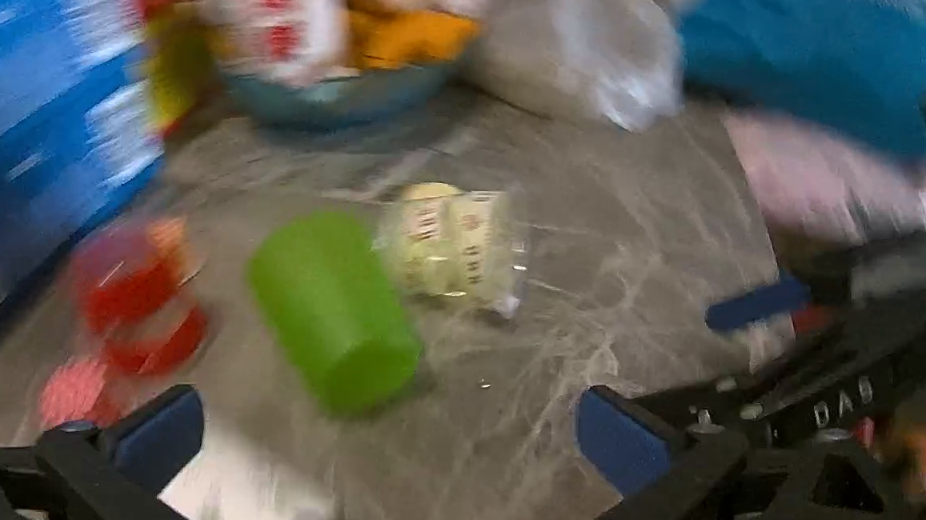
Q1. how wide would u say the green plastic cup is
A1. About 6.3 cm.

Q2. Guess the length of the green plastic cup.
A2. About 10.4 cm.

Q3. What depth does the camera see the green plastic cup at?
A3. About 29.3 cm.

